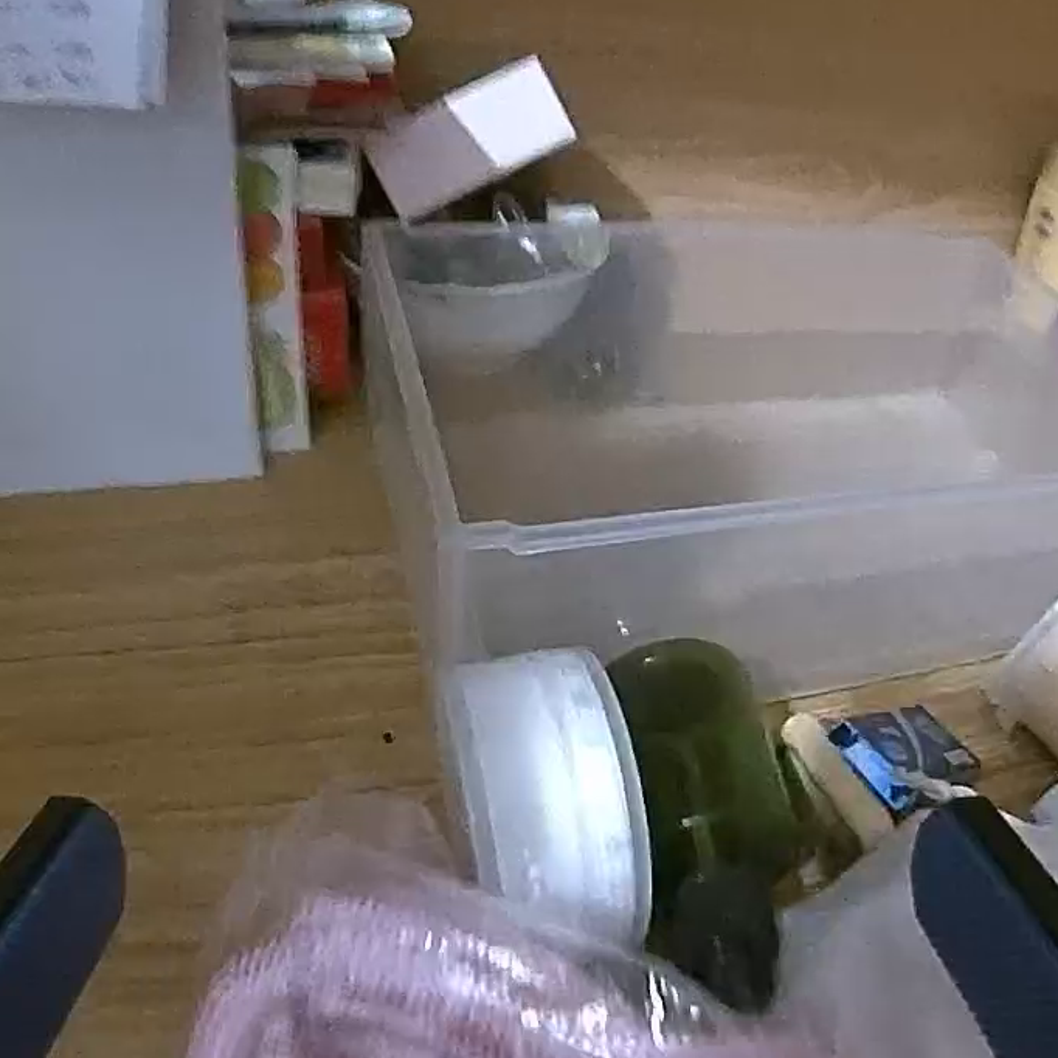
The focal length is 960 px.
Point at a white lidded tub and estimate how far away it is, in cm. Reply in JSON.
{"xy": [556, 790], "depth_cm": 15.7}
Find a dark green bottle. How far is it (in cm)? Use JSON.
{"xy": [698, 756], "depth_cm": 19.2}
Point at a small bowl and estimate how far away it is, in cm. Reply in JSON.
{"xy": [497, 293], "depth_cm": 31.6}
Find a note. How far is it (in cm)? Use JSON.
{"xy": [51, 185], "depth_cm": 24.0}
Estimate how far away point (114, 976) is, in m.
0.182
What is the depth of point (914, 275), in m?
0.339
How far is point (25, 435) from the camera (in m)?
0.290
